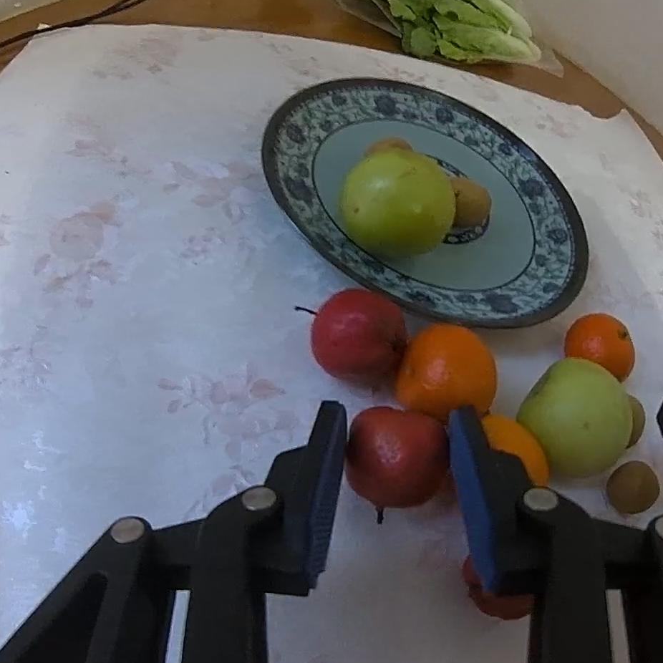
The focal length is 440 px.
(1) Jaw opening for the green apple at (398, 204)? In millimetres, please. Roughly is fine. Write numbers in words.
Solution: Forty-five millimetres
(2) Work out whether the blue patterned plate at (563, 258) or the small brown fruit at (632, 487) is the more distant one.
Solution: The blue patterned plate
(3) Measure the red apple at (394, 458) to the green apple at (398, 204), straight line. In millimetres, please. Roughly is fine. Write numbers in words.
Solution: Eighty-eight millimetres
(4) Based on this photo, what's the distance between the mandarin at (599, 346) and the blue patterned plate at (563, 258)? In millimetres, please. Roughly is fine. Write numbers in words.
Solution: Sixty-one millimetres
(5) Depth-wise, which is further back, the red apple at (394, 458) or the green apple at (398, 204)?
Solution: The green apple
